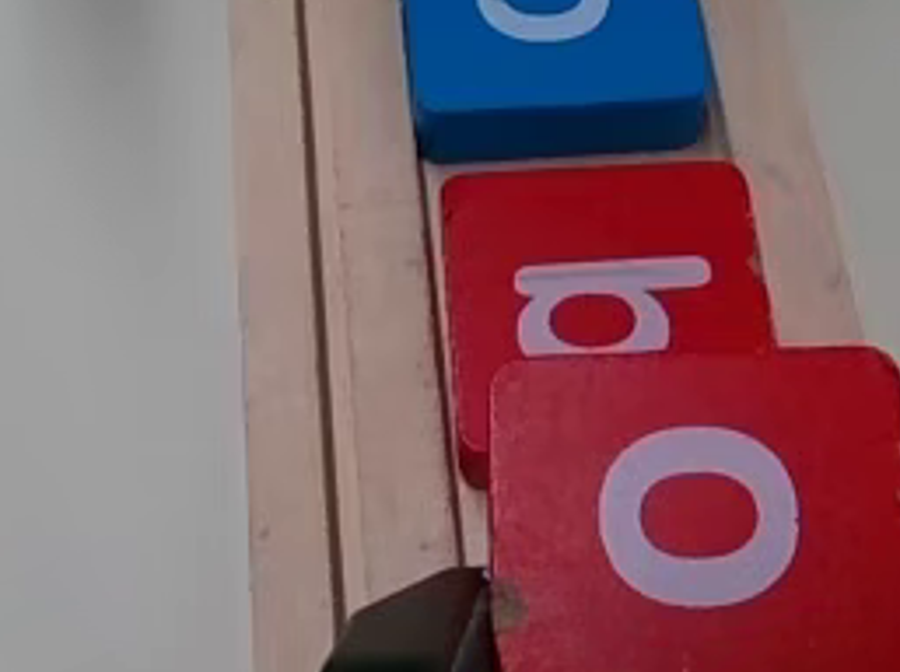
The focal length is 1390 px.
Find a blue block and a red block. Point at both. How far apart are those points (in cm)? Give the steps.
Blue block: at (558, 43), depth ≈ 13.2 cm
Red block: at (705, 523), depth ≈ 9.5 cm
Offset in the image plane ≈ 4.6 cm
Depth offset = 13.2 - 9.5 = 3.7 cm
Distance = √(offset in the image plane² + depth offset²) = √(4.6² + 3.7²) = 5.9 cm
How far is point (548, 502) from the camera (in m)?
0.096
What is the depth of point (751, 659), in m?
0.092
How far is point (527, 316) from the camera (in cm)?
12.1
